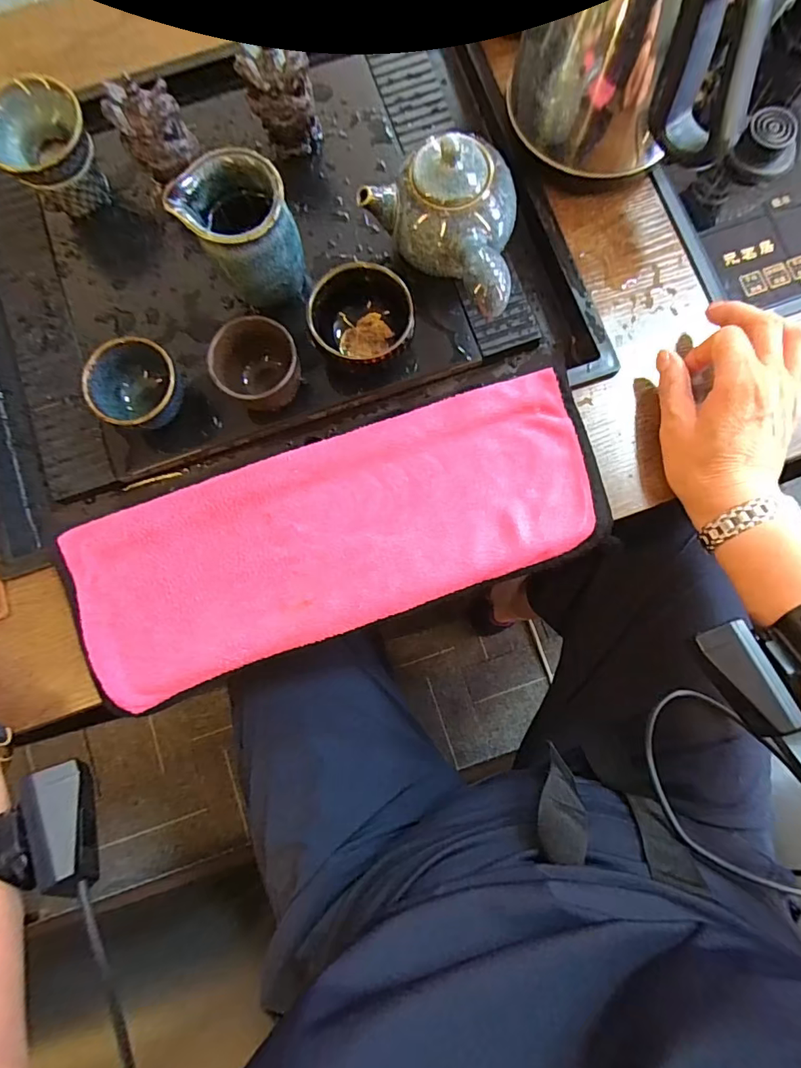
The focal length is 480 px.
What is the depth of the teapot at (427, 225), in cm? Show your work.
Edge pixels: (404, 162), (510, 294)
Physical span ≈ 12.2 cm
Apparent span = √((510 − 404)² + (294 − 162)²) = 169 px
Distance from the camera = focal length × physical span / apparent span = 480 × 12.2 / 169 = 34.7 cm
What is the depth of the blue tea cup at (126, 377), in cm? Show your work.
Edge pixels: (81, 385), (183, 385)
Physical span ≈ 7.5 cm
Apparent span = 183 − 81 = 102 px
Distance from the camera = focal length × physical span / apparent span = 480 × 7.5 / 102 = 35.3 cm
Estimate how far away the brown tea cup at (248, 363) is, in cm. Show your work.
Edge pixels: (255, 314), (254, 411)
Physical span ≈ 7.0 cm
Apparent span = √((255 − 254)² + (411 − 314)²) = 97 px
Distance from the camera = focal length × physical span / apparent span = 480 × 7.0 / 97 = 34.6 cm
